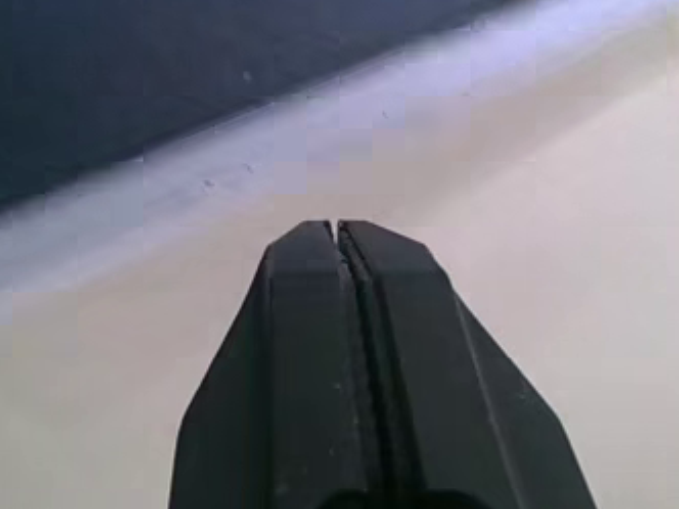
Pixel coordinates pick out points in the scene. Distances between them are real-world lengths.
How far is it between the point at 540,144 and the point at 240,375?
0.290 feet

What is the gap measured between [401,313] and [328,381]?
11 mm

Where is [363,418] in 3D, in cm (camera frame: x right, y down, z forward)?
(0.2, 1.3, 6.8)

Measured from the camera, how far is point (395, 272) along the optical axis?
79 millimetres

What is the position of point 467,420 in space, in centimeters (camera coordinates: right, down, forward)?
(1.0, 1.3, 6.5)

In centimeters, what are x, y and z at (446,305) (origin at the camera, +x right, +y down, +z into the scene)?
(1.0, 0.5, 7.6)

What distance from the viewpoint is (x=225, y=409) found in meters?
0.068

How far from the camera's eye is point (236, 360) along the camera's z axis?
72 millimetres

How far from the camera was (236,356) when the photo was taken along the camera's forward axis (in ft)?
0.239

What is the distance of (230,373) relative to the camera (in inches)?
2.81

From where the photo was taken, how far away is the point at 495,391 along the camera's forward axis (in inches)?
2.77

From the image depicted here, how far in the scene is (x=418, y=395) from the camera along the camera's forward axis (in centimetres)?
6.6

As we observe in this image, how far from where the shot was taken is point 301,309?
0.242 ft

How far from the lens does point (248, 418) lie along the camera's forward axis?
0.066 m
